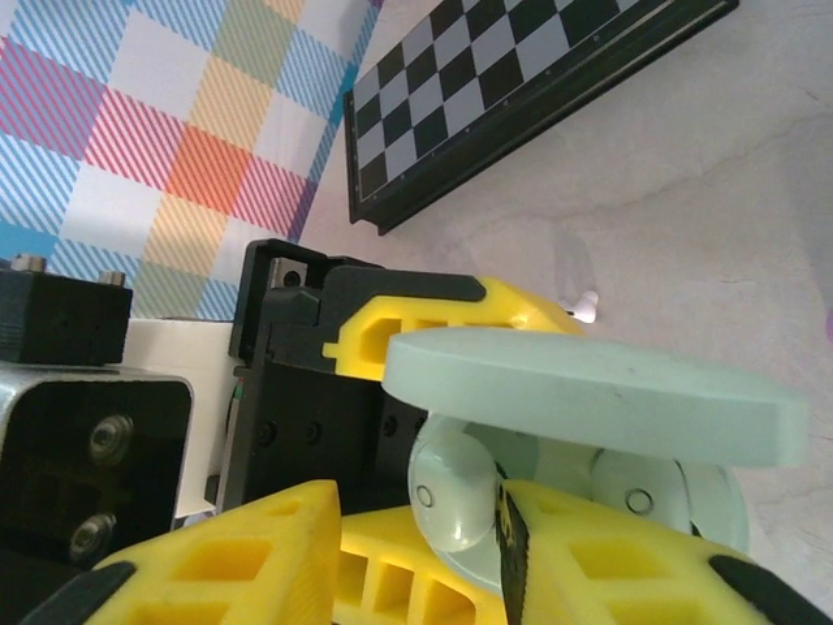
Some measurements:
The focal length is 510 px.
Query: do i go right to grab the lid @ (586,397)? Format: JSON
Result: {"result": true}
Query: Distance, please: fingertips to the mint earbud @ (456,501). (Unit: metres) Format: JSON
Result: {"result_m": 0.007}
